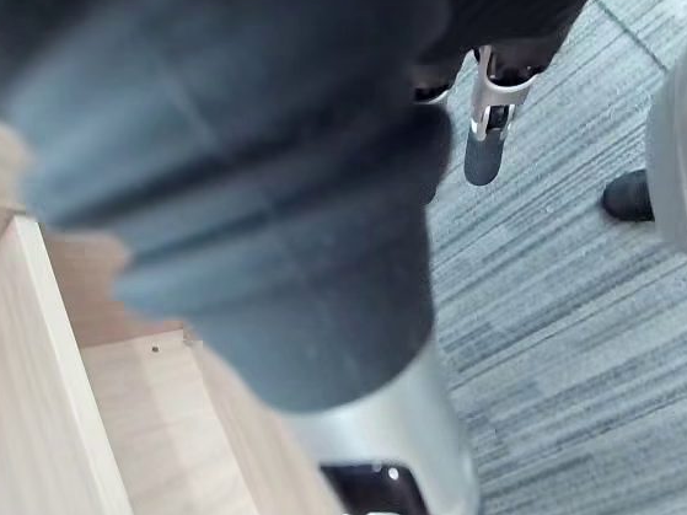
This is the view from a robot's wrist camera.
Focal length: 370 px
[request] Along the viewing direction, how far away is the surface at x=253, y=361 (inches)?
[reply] about 2.2 in
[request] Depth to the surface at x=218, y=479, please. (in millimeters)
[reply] about 669 mm
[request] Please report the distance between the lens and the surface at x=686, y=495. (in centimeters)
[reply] about 45.2 cm
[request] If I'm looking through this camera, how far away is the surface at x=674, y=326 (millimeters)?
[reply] about 462 mm
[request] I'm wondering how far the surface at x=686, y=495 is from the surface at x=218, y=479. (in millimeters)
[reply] about 700 mm
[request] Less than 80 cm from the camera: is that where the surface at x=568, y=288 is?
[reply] yes
